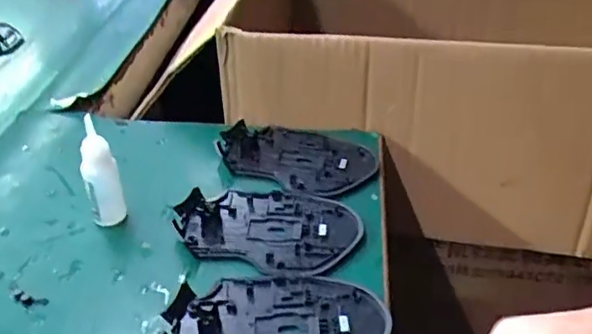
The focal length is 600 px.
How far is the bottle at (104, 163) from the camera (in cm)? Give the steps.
Edges: (83, 117), (115, 225)
Actual span ≈ 7.1 cm
Apparent span = √((115 − 83)² + (225 − 117)²) = 113 px
Depth = focal length × actual span / apparent span = 600 × 7.1 / 113 = 37.7 cm
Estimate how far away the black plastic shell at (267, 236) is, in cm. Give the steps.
Edges: (172, 221), (359, 241)
Actual span ≈ 12.0 cm
Apparent span = √((359 − 172)² + (241 − 221)²) = 188 px
Depth = focal length × actual span / apparent span = 600 × 12.0 / 188 = 38.3 cm
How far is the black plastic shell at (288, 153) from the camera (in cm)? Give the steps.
Edges: (217, 145), (377, 172)
Actual span ≈ 12.0 cm
Apparent span = √((377 − 217)² + (172 − 145)²) = 162 px
Depth = focal length × actual span / apparent span = 600 × 12.0 / 162 = 44.4 cm
